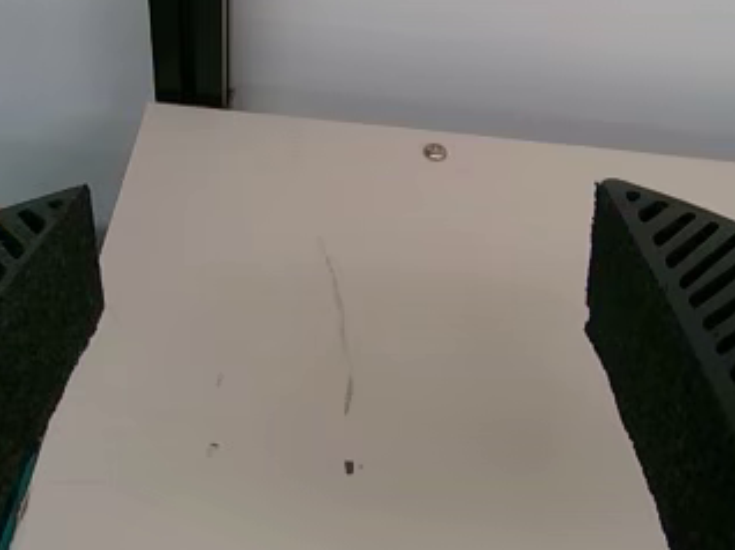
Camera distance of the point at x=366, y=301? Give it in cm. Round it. 47 cm.
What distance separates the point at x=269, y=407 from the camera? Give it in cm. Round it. 42 cm.
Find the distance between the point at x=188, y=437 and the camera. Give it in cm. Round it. 41 cm.
